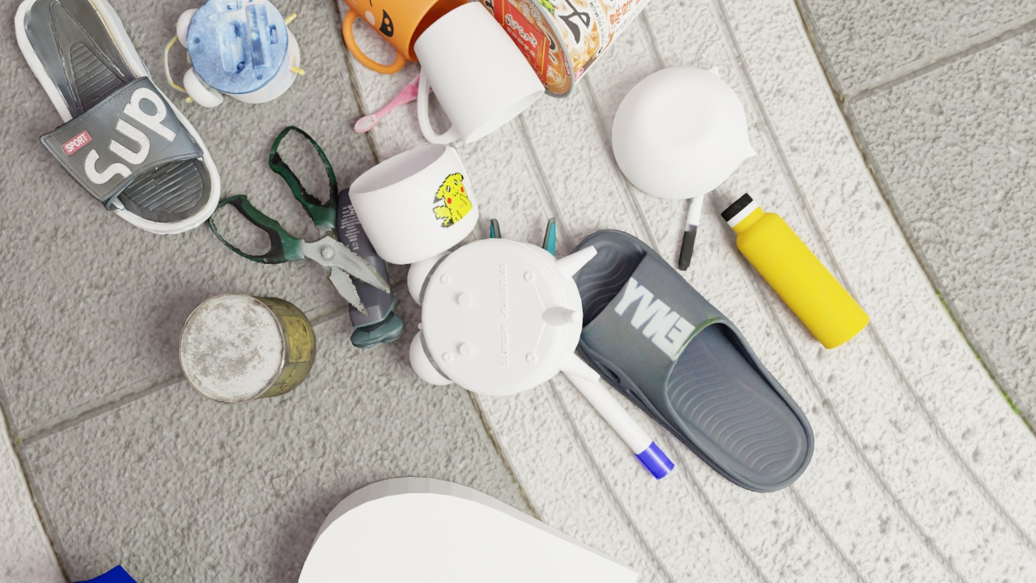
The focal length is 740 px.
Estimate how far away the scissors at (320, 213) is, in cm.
63.8
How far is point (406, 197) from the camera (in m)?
0.58
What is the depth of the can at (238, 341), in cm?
63.0
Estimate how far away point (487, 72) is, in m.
0.59
